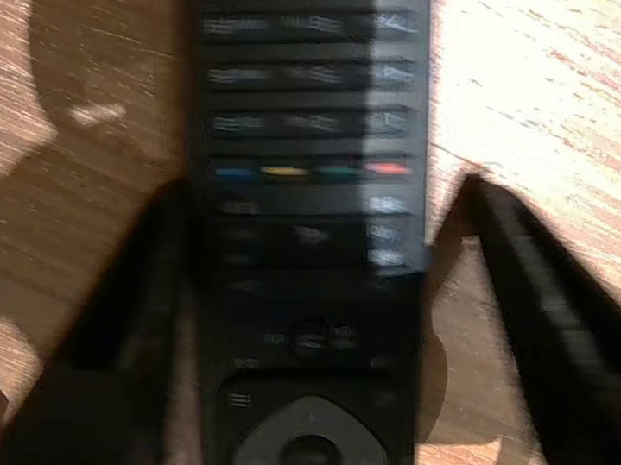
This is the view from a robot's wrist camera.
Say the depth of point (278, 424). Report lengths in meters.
Approx. 0.113 m.

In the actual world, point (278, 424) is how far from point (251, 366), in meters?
Approx. 0.015 m.

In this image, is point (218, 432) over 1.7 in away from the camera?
Yes.

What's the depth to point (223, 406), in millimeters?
Approx. 108 mm.

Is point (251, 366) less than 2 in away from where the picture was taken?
No.

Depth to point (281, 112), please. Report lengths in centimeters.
Approx. 9.5 cm.

